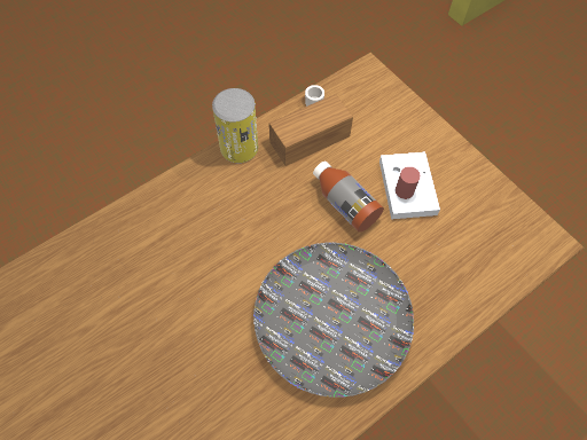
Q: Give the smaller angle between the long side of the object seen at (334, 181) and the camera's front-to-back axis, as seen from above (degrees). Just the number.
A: 40
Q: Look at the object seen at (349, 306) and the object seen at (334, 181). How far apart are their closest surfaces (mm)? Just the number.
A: 25
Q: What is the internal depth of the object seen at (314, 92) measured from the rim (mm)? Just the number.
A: 25
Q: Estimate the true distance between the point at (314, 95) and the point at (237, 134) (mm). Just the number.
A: 209
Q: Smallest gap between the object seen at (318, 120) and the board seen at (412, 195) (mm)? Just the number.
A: 71
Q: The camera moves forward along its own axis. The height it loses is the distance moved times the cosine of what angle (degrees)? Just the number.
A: 28
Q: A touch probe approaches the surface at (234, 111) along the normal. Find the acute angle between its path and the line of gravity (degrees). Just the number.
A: 1
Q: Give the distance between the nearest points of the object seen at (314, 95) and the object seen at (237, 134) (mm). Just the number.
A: 116
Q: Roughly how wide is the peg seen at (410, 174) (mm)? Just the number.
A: 31
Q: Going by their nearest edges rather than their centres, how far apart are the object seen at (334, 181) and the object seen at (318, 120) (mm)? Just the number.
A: 43
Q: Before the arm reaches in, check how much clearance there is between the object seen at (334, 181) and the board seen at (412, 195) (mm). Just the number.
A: 17
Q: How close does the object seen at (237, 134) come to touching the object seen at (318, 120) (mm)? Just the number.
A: 21
